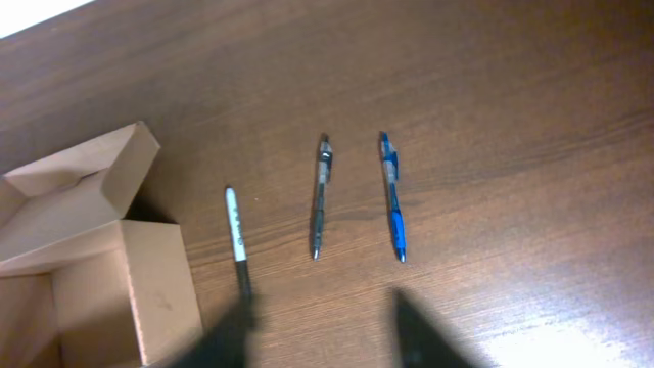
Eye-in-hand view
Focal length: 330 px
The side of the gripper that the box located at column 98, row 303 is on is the left.
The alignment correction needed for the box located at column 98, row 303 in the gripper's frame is 280mm left and 231mm down.
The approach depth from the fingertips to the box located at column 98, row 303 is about 233mm.
